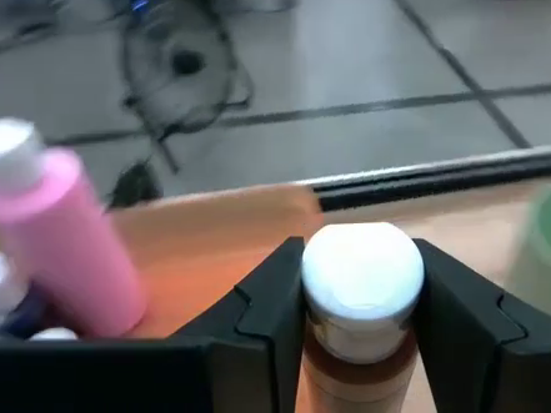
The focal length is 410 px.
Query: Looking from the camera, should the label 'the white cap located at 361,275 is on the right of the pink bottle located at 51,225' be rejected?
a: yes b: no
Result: b
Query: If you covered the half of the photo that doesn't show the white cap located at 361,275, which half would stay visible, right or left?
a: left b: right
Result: b
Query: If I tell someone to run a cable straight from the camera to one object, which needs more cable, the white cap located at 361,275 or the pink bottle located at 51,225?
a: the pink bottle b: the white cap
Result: a
